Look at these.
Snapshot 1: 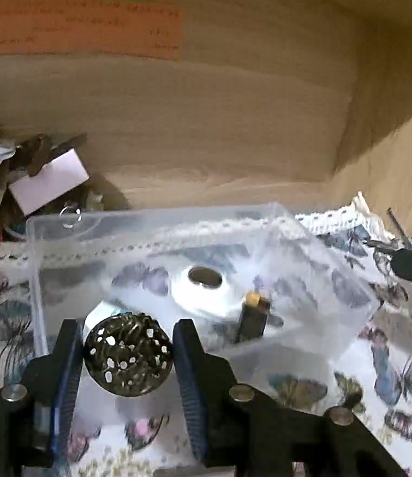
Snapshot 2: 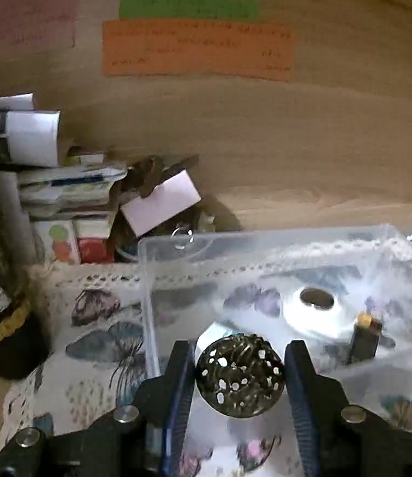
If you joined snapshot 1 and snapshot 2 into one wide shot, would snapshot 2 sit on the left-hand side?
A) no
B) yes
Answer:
B
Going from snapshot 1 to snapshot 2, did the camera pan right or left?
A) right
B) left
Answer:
B
